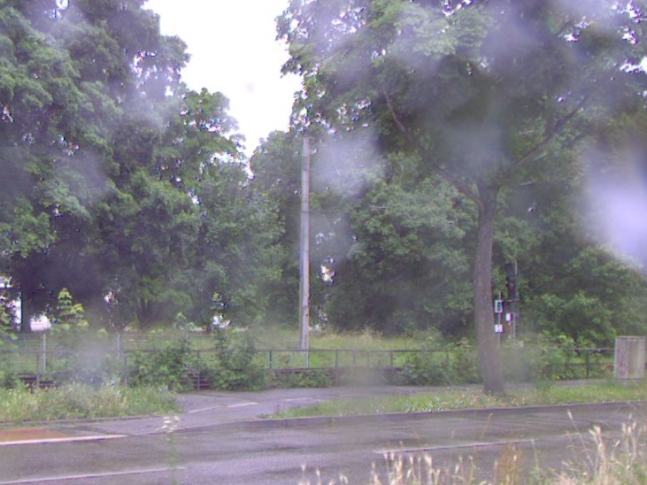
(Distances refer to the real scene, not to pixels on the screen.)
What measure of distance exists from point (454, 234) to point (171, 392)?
28.1 metres

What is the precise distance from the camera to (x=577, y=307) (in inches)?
1754

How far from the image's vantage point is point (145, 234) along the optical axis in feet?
108

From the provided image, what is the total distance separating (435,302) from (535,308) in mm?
7190

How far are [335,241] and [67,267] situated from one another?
1298 cm

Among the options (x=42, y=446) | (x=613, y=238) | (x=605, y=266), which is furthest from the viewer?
(x=613, y=238)

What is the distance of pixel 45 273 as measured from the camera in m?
33.5

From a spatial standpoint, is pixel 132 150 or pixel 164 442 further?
pixel 132 150

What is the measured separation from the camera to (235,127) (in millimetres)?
61375

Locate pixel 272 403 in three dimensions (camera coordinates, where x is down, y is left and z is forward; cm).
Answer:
(262, 88, 1485)

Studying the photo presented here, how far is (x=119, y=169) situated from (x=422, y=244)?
44.7ft

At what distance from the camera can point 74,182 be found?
29.9 m

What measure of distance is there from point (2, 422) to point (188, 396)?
14.5 feet

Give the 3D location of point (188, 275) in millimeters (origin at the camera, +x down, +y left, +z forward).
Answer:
(1378, 5924, 38160)

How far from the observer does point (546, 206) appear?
46.2 m

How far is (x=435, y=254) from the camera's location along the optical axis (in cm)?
4013

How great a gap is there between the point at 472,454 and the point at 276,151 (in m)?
42.0

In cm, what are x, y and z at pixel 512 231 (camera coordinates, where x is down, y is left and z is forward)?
(-42, -873, 4498)

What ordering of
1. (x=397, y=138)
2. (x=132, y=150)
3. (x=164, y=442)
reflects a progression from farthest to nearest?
(x=132, y=150)
(x=397, y=138)
(x=164, y=442)

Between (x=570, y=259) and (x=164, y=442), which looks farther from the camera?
(x=570, y=259)

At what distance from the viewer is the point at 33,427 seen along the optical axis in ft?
43.5

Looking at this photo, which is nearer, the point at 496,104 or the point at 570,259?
the point at 496,104

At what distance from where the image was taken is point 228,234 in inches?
1517
